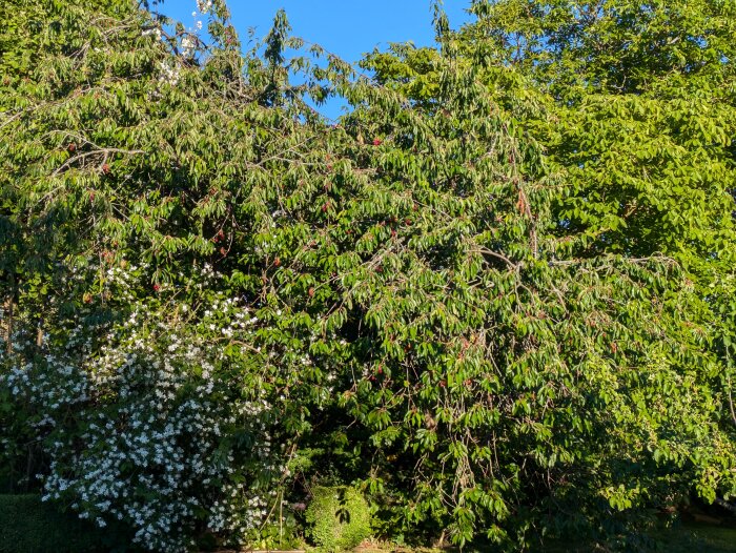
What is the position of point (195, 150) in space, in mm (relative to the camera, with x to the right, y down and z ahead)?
(-1848, -1342, 8672)

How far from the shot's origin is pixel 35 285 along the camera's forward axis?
9.95 meters

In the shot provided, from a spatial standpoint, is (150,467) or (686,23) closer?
(150,467)

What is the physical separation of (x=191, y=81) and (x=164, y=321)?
282 centimetres

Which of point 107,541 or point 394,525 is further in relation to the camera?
point 394,525

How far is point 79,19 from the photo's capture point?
917cm

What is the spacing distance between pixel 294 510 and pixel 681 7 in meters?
10.2

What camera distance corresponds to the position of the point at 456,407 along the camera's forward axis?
805 centimetres

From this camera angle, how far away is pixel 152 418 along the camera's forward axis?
8.54 meters

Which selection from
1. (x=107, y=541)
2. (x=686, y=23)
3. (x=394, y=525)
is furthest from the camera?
(x=686, y=23)

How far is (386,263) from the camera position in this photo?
25.6ft

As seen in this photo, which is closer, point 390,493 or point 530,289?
point 530,289

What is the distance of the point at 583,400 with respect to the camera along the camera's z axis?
784 centimetres

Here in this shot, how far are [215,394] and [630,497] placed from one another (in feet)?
15.2

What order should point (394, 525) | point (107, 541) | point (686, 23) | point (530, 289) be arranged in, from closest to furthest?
point (530, 289) < point (107, 541) < point (394, 525) < point (686, 23)

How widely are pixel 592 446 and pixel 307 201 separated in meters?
4.04

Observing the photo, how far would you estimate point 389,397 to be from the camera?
27.7ft

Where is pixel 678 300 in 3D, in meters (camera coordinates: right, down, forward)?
(3.15, 0.24, 8.22)

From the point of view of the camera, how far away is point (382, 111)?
9.51 metres

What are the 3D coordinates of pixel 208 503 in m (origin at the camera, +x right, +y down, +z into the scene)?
(-1.94, 2.75, 9.87)

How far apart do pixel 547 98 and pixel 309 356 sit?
20.6 feet

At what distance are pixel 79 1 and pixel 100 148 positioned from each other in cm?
395

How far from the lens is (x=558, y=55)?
15.7m
